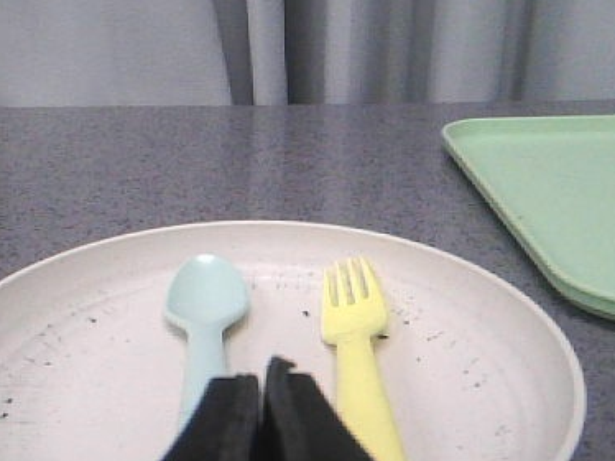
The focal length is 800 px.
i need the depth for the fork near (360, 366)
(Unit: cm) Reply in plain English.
Relative to the camera, the fork near (360, 366) sits at a depth of 26.5 centimetres.

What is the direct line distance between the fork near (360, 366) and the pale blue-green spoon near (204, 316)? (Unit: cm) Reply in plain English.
A string stretched from the fork near (360, 366) to the pale blue-green spoon near (204, 316) would measure 6.7 centimetres.

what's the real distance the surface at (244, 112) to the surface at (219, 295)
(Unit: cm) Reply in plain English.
The segment joining the surface at (244, 112) and the surface at (219, 295) has a length of 33.0 centimetres.

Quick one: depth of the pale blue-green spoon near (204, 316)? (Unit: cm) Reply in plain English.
From where the picture was taken, the pale blue-green spoon near (204, 316) is about 30.0 centimetres away.

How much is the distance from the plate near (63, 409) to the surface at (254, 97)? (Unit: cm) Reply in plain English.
The distance from the plate near (63, 409) to the surface at (254, 97) is 42.0 centimetres.

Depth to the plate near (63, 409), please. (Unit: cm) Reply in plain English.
Along the camera's viewing axis, the plate near (63, 409) is 25.8 centimetres out.

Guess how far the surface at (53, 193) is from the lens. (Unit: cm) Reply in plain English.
The camera is separated from the surface at (53, 193) by 45.1 centimetres.

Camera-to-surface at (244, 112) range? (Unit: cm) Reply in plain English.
The surface at (244, 112) is at a depth of 62.2 centimetres.

